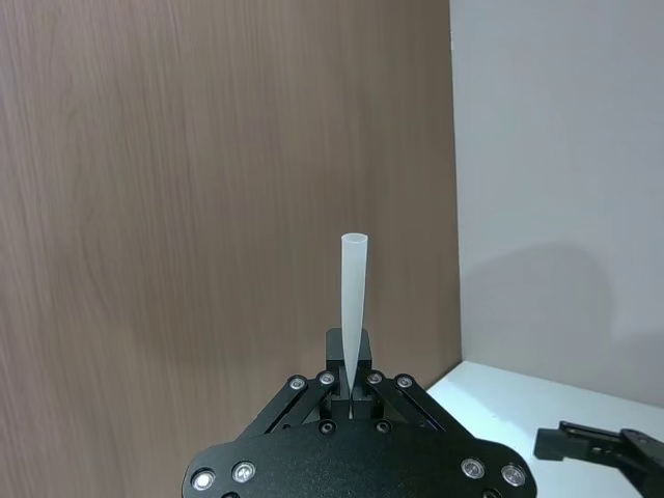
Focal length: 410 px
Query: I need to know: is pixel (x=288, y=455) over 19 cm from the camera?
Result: no
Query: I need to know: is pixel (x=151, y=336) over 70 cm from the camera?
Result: no
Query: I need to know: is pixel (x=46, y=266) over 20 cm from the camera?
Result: yes
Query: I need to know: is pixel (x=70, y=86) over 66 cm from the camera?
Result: no
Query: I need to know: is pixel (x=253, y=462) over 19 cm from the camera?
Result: no
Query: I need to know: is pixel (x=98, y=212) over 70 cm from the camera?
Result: no
